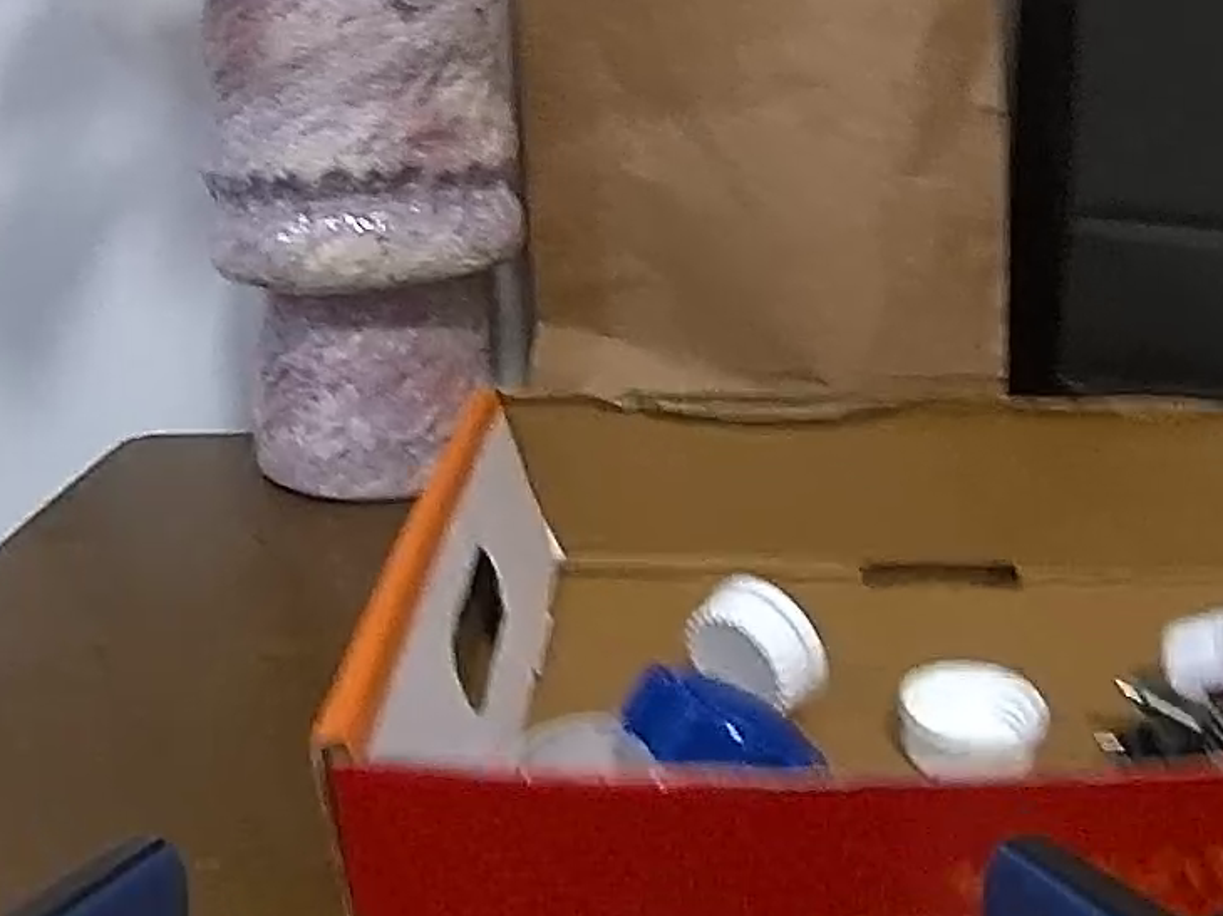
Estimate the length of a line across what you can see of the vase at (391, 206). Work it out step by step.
Real size ≈ 12.4 cm
Opposite edges: (216, 215), (519, 201)
Size in pixels = √((519 − 216)² + (215 − 201)²) = 303 px
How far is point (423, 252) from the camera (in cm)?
47.2
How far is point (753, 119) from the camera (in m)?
0.489
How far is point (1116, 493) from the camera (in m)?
0.426
